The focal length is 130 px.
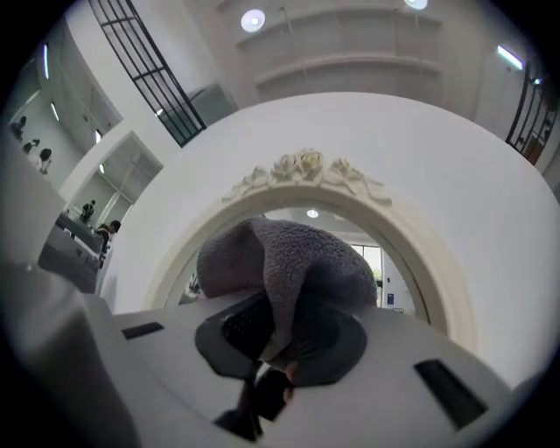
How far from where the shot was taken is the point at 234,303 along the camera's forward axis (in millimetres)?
71

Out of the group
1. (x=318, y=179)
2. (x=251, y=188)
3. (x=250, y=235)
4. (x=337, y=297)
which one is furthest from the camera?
(x=251, y=188)

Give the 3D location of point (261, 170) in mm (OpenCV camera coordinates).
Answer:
(-41, -105, 254)

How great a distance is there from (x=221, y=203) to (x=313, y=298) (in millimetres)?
255

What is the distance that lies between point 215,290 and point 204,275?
0.053 ft

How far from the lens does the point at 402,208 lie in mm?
134

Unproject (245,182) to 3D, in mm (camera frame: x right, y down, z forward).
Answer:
(-74, -82, 260)

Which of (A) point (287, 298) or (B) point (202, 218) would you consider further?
(B) point (202, 218)

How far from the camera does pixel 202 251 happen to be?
102mm

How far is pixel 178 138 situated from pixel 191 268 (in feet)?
9.630

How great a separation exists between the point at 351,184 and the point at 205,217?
283 mm

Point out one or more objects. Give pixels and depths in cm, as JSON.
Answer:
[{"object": "cloth", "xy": [289, 263], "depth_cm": 8.4}]

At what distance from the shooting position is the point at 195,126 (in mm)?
2152

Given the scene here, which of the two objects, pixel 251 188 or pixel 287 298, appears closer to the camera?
pixel 287 298

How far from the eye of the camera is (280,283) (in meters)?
0.084

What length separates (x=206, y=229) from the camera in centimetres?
26.0

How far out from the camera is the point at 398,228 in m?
0.128

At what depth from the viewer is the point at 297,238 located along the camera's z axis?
0.088 meters
